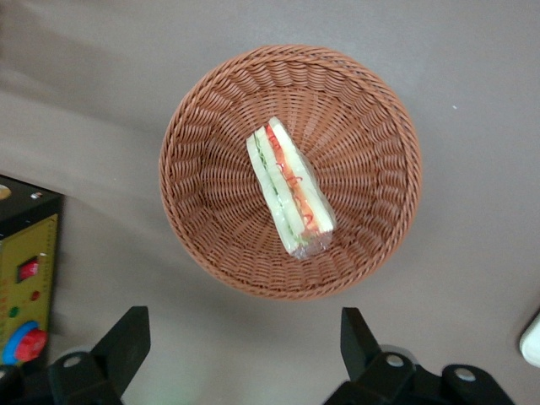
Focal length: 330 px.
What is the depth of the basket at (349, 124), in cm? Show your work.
Real size: about 28.8 cm
Opposite edges: (161, 176), (420, 168)
Apparent size = sqrt((420 - 161)^2 + (176 - 168)^2) = 259 px
Depth = focal length * real size / apparent size = 330 * 28.8 / 259 = 36.7 cm
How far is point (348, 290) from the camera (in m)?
0.47
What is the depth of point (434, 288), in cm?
45.6
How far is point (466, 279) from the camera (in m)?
0.45
